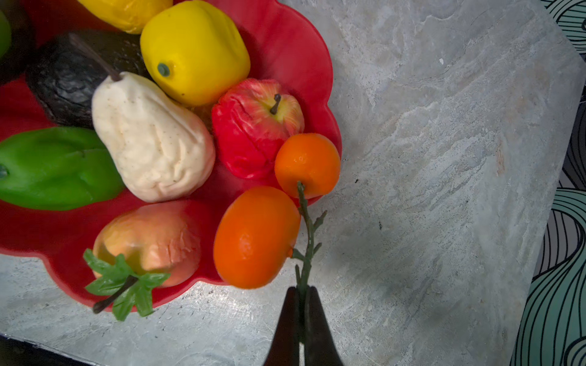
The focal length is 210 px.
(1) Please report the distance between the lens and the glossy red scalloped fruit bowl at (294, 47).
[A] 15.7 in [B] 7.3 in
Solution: B
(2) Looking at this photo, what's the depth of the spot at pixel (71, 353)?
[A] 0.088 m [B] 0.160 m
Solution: B
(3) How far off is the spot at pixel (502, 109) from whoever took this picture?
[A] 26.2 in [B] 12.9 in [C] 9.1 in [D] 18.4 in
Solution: B
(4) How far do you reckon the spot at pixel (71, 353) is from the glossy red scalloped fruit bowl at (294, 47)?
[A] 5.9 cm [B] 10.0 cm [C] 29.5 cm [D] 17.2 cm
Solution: C
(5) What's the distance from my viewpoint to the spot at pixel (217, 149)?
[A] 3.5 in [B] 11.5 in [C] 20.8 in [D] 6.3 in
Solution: D
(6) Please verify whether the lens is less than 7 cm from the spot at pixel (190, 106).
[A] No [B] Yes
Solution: A
